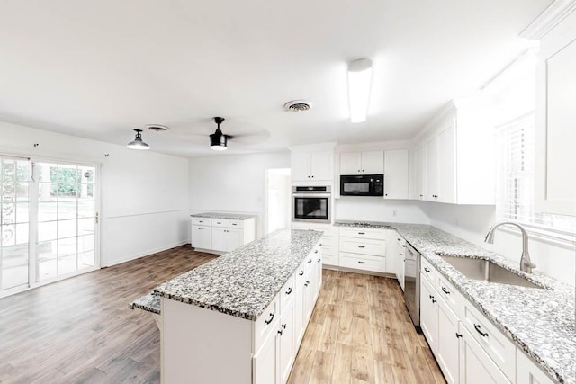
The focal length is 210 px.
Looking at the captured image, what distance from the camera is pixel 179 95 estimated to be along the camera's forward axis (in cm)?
200

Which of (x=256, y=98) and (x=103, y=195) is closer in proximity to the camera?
(x=256, y=98)

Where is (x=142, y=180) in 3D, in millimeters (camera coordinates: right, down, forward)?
(-3305, -266, 4816)

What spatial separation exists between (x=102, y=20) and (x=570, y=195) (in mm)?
2477

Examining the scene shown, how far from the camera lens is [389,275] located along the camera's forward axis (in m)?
3.66

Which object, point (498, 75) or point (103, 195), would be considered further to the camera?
point (103, 195)

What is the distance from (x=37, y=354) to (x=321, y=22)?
3.52 meters

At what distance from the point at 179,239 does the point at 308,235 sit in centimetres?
438

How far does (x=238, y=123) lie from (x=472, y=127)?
259cm

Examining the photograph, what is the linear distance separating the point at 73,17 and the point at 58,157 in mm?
3564

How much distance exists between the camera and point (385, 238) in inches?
142

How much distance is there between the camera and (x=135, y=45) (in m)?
1.31

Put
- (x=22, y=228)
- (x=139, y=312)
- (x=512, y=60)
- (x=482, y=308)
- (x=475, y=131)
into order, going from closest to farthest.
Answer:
(x=482, y=308) < (x=512, y=60) < (x=475, y=131) < (x=139, y=312) < (x=22, y=228)

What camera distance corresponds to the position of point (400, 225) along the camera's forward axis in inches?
152

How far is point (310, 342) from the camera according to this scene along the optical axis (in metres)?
2.12

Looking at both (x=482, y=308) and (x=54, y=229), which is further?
(x=54, y=229)

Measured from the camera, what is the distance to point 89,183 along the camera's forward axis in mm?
3953

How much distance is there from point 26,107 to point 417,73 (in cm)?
398

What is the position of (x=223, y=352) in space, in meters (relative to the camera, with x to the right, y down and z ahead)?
(-0.35, 0.88, 1.16)

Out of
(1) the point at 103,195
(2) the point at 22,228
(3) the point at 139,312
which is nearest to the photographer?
(3) the point at 139,312

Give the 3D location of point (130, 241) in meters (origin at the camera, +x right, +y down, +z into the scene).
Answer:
(-3.39, 1.06, 4.55)

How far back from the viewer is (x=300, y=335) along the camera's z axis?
6.57 ft

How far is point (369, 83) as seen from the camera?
5.61ft
